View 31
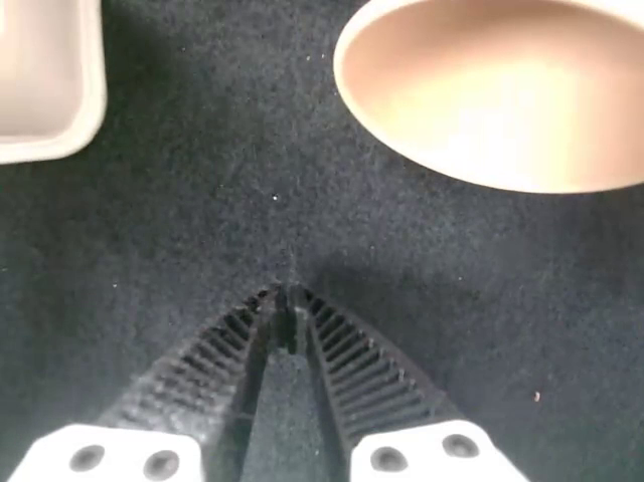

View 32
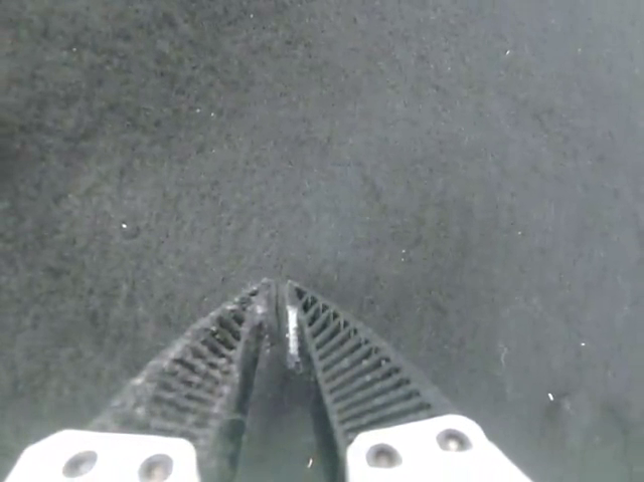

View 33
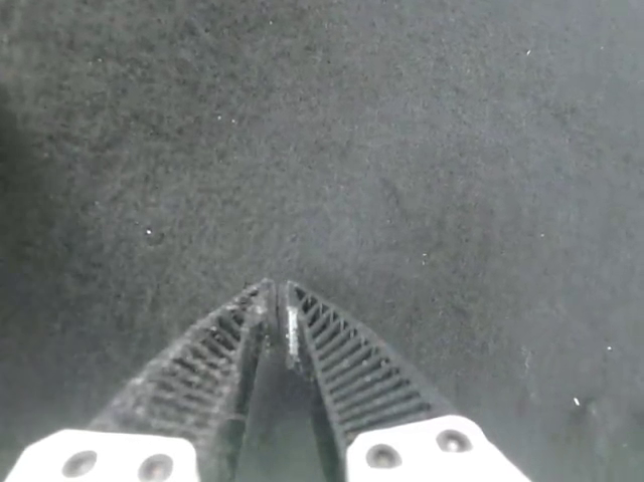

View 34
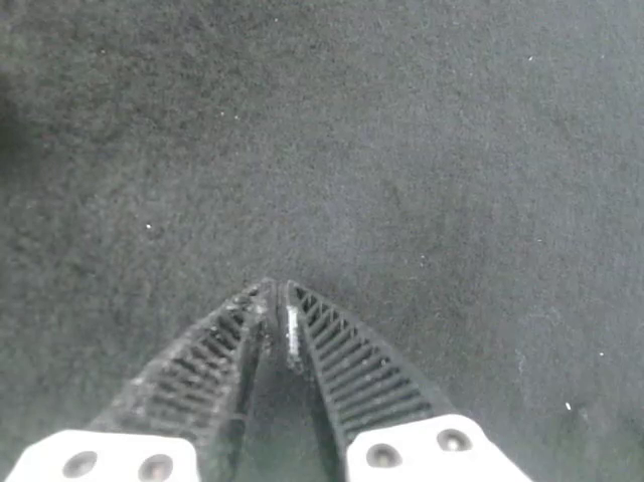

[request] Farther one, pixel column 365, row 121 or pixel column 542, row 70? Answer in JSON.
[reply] {"answer": "pixel column 542, row 70"}
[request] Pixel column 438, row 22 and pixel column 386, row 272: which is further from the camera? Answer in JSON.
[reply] {"answer": "pixel column 438, row 22"}
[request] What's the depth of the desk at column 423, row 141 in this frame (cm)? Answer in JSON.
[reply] {"answer_cm": 18.2}
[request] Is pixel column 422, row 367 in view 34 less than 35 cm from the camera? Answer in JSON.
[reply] {"answer": true}
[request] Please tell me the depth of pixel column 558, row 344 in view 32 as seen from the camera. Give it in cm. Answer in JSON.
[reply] {"answer_cm": 19.9}
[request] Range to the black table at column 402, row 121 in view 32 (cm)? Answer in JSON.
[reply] {"answer_cm": 19.1}
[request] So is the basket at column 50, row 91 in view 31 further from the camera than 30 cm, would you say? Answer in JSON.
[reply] {"answer": false}
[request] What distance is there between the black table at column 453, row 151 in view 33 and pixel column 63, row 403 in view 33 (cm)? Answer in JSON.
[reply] {"answer_cm": 16.8}
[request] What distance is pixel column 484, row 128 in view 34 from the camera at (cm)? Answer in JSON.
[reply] {"answer_cm": 19.3}
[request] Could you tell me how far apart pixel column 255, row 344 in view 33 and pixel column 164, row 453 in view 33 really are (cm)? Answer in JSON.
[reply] {"answer_cm": 4.0}
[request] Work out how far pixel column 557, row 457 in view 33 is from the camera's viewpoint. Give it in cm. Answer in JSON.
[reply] {"answer_cm": 18.2}
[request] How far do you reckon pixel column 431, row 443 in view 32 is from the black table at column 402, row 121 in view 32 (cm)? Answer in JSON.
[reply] {"answer_cm": 14.1}
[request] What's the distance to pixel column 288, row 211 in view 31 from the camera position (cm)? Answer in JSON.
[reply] {"answer_cm": 14.8}
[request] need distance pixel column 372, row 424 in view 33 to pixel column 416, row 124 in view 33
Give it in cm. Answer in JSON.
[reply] {"answer_cm": 13.5}
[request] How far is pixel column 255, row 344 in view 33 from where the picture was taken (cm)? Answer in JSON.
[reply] {"answer_cm": 11.2}
